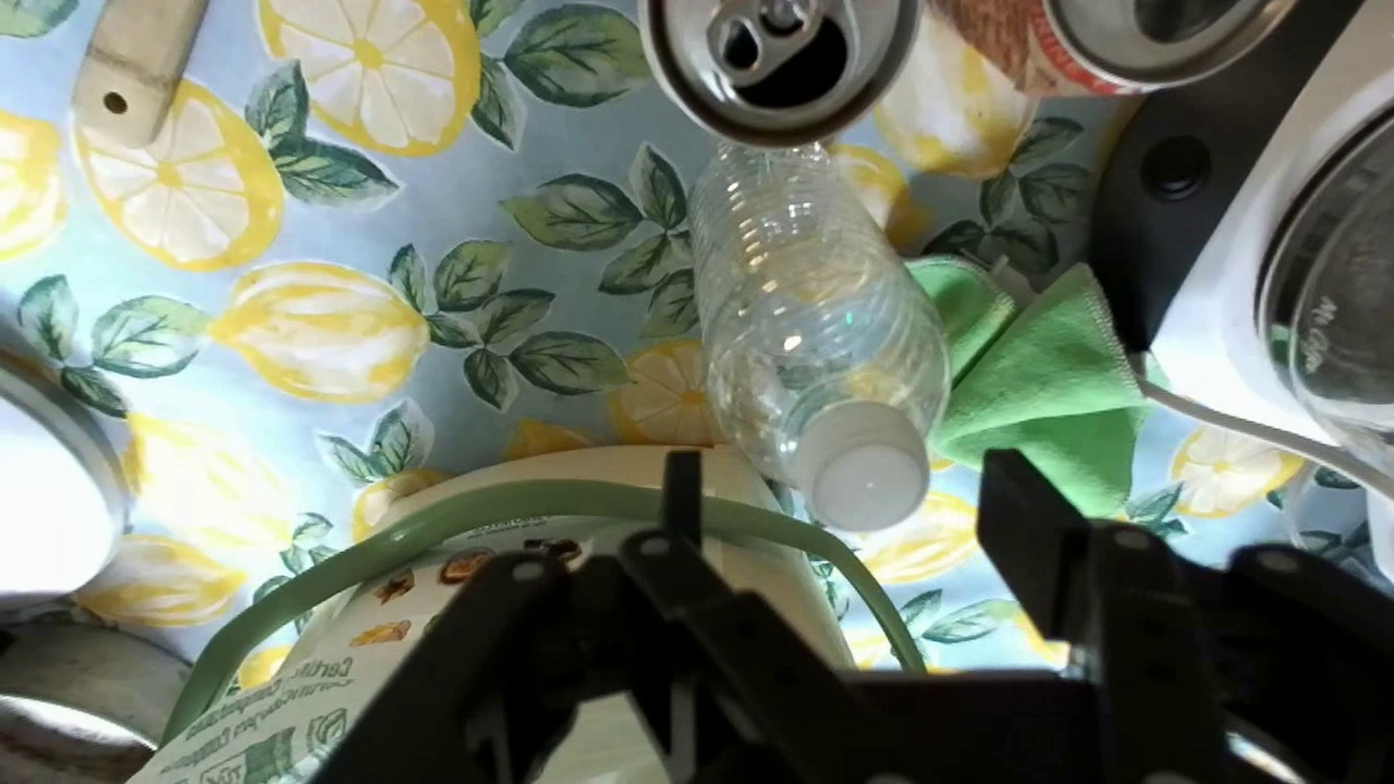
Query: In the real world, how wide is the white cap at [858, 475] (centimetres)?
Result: About 2.8 centimetres.
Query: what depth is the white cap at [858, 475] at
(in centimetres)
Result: About 16.7 centimetres.
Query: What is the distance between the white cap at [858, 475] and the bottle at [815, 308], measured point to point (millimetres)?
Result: About 47 millimetres.
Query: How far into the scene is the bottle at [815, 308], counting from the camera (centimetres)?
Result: About 19.5 centimetres.
